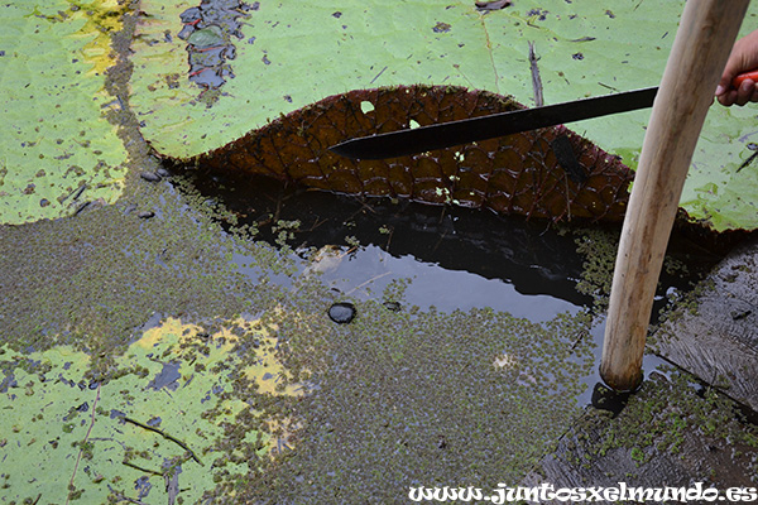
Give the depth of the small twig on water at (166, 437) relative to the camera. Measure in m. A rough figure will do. 1.06 meters
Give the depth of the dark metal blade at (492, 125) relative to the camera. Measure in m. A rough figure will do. 1.00 meters
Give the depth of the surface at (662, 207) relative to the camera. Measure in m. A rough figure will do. 0.92 meters
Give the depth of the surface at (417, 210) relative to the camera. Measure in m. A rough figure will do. 1.32 meters
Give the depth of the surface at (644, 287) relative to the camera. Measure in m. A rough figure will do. 0.98 meters
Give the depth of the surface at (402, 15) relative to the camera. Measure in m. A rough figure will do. 1.39 meters
